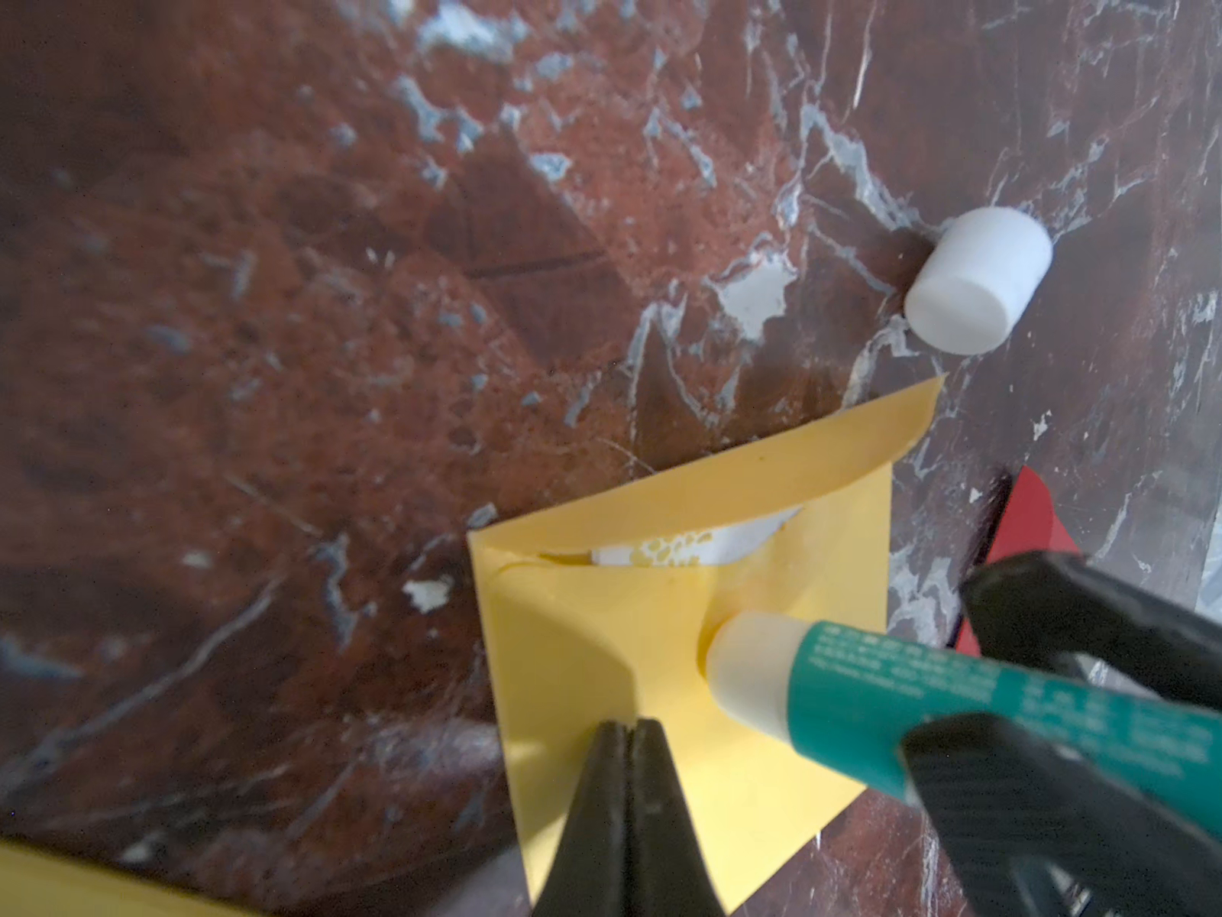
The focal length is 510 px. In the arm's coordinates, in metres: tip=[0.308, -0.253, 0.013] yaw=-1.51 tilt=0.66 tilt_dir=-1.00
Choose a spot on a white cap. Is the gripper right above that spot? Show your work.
White cap: at (978, 281)
Where the gripper would land: (616, 732)
Offset right in the image: about 0.081 m
Offset up in the image: about 0.082 m
Image right, in the arm's axes = (cos(yaw), sin(yaw)) = (cos(-1.51), sin(-1.51)) = (0.061, -0.998)
Image up, in the arm's axes = (-sin(yaw), cos(yaw)) = (0.998, 0.061)
Move = offset right * image right + offset up * image up = 0.081 * (0.061, -0.998) + 0.082 * (0.998, 0.061) = (0.087, -0.076) m
New position = tip + move = (0.308, -0.253) + (0.087, -0.076) = (0.395, -0.329) m
Length of the move = sqrt(0.087^2 + (-0.076)^2) = 0.116 m
Lined up (within 0.02 m)? 0.116 >= 0.02, so no
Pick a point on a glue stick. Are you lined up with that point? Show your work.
Glue stick: at (931, 698)
Where the gripper would land: (616, 732)
Offset right in the image: about 0.027 m
Offset up in the image: about 0.020 m
Image right, in the arm's axes = (cos(yaw), sin(yaw)) = (cos(-1.51), sin(-1.51)) = (0.061, -0.998)
Image up, in the arm's axes = (-sin(yaw), cos(yaw)) = (0.998, 0.061)
Move = offset right * image right + offset up * image up = 0.027 * (0.061, -0.998) + 0.020 * (0.998, 0.061) = (0.022, -0.026) m
New position = tip + move = (0.308, -0.253) + (0.022, -0.026) = (0.330, -0.279) m
Length of the move = sqrt(0.022^2 + (-0.026)^2) = 0.034 m
Lined up (within 0.02 m)? 0.034 >= 0.02, so no
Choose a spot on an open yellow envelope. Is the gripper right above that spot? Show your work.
Open yellow envelope: at (589, 627)
Where the gripper would land: (616, 732)
Offset right in the image: about -0.007 m
Offset up in the image: about 0.022 m
Image right, in the arm's axes = (cos(yaw), sin(yaw)) = (cos(-1.51), sin(-1.51)) = (0.061, -0.998)
Image up, in the arm's axes = (-sin(yaw), cos(yaw)) = (0.998, 0.061)
Move = offset right * image right + offset up * image up = -0.007 * (0.061, -0.998) + 0.022 * (0.998, 0.061) = (0.022, 0.008) m
New position = tip + move = (0.308, -0.253) + (0.022, 0.008) = (0.330, -0.245) m
Length of the move = sqrt(0.022^2 + 0.008^2) = 0.023 m
Lined up (within 0.02 m)? 0.023 >= 0.02, so no
